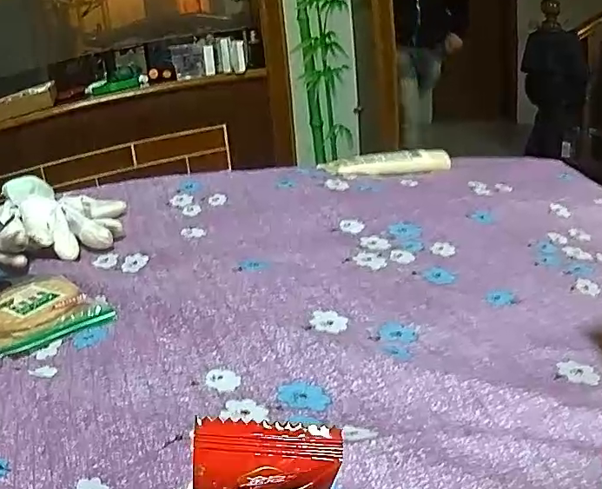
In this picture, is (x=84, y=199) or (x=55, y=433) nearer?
(x=55, y=433)

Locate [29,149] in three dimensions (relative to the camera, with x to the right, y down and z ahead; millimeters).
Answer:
(-553, -226, 1012)

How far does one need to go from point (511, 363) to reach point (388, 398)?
79 millimetres

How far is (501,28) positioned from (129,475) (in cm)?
523.6

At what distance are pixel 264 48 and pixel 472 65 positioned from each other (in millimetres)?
4067

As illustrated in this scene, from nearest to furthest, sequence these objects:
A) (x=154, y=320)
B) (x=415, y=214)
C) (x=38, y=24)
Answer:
(x=154, y=320) < (x=415, y=214) < (x=38, y=24)

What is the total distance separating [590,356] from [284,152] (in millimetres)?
992

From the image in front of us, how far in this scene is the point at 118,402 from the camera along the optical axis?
24.8cm

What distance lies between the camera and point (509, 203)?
48.8 centimetres

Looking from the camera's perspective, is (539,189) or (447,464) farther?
(539,189)

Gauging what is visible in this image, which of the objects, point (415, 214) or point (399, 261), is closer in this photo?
point (399, 261)

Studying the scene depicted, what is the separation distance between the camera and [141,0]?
1187 mm

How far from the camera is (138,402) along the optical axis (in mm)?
248

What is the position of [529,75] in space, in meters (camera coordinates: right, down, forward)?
(1.351, -1.080, 2.900)

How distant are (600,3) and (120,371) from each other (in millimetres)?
5584

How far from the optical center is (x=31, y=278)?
386 mm

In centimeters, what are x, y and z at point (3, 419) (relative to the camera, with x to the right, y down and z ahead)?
(-15.6, 8.5, 23.7)

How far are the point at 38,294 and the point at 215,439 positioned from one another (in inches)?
10.75

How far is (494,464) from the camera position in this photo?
200mm

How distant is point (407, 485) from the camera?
7.55 inches

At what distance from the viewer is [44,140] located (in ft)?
3.334

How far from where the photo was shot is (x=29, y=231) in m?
0.422

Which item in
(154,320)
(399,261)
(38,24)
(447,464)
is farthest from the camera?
(38,24)
